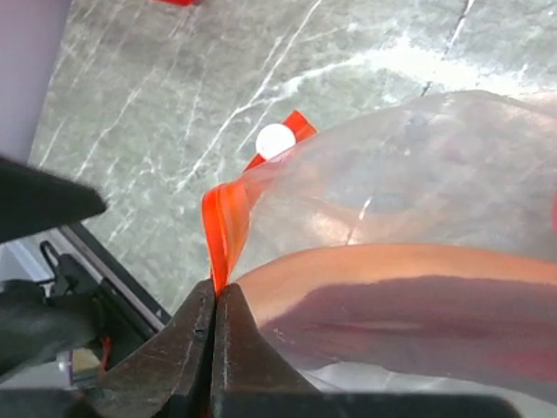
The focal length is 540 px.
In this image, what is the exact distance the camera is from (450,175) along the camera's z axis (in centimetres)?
37.6

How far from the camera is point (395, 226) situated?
1.278ft

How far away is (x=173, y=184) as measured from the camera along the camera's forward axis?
0.552 metres

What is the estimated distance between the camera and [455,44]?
0.381 meters

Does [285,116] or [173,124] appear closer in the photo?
[285,116]

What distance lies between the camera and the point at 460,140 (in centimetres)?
37.4

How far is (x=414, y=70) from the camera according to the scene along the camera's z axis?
0.398 m

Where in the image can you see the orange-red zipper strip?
(217, 244)

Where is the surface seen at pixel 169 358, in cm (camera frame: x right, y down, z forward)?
(-1.8, 2.5, 8.9)

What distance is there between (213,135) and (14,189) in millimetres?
303

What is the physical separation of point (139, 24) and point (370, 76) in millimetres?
304

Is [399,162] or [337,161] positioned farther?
[337,161]

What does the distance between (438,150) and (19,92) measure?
0.589 metres

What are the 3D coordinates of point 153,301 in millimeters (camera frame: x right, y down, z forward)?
(-134, 100, 569)

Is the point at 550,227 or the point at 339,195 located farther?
the point at 339,195

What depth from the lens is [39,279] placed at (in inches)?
27.84

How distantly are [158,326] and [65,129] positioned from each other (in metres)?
0.298

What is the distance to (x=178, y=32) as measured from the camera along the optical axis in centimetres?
55.5
